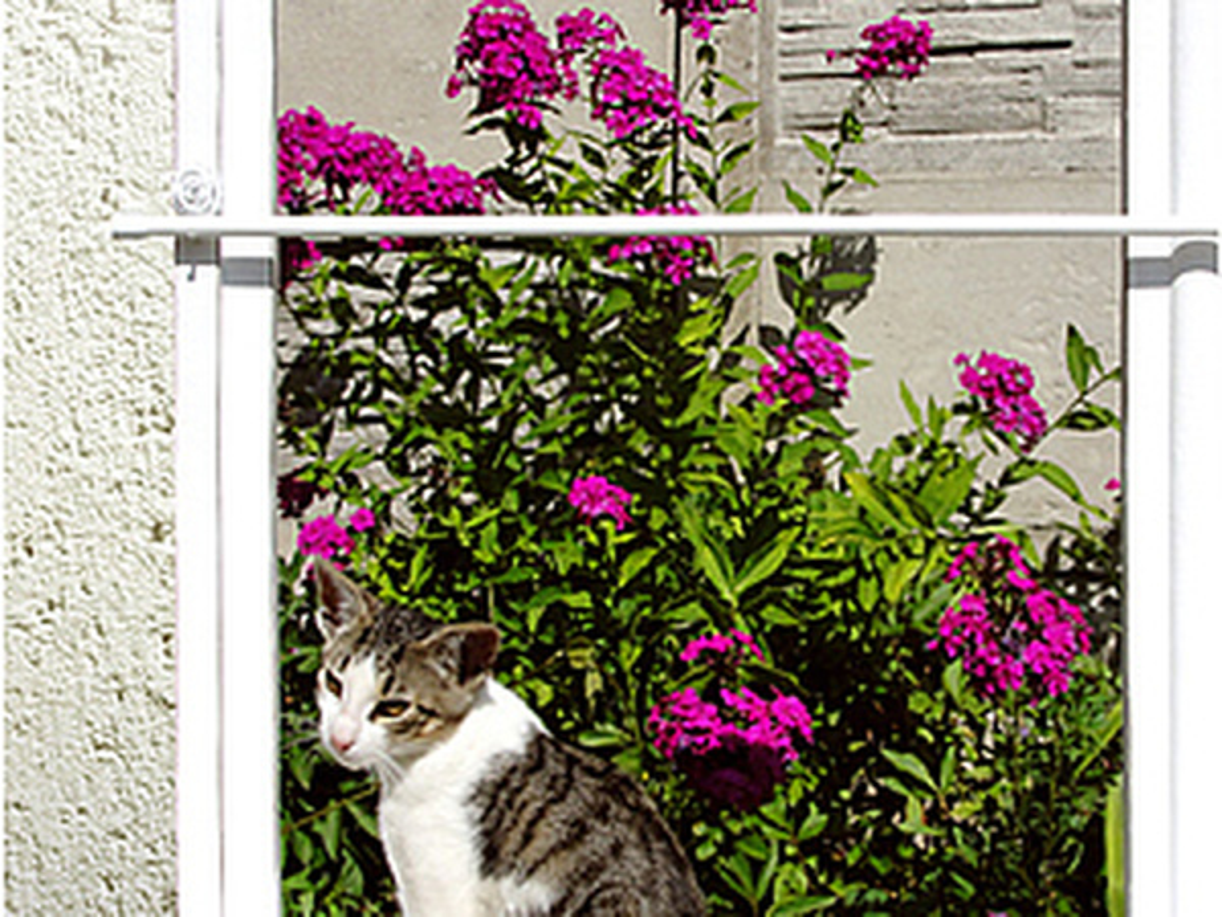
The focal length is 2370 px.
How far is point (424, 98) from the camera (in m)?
1.580
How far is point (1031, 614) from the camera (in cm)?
158.0
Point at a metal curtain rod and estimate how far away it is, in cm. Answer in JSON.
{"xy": [689, 223], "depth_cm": 116.8}
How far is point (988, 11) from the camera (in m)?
1.827
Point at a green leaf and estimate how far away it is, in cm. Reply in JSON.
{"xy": [707, 553], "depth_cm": 160.9}
